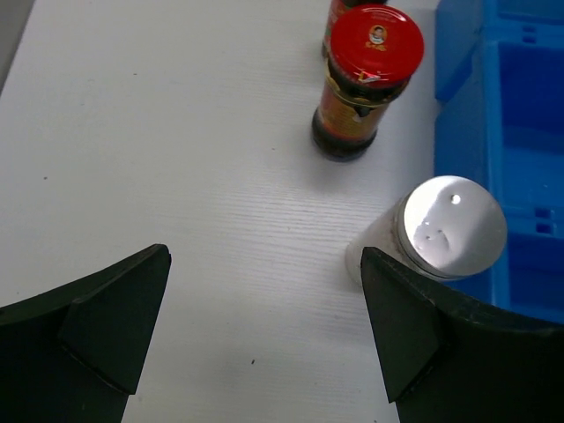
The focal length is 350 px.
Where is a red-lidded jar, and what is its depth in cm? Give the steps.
Location: (376, 48)
Endpoints: (327, 60), (393, 100)
Size in pixels = √((393 - 327)² + (100 - 60)²) = 77 px
Physical size ≈ 5.6 cm
Depth = focal length · physical size / size in pixels = 350 · 5.6 / 77 = 25.5 cm
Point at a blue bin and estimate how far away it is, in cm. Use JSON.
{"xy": [500, 127], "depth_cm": 24.3}
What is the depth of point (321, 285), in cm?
32.5
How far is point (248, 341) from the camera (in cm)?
31.2
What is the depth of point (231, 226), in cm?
33.9
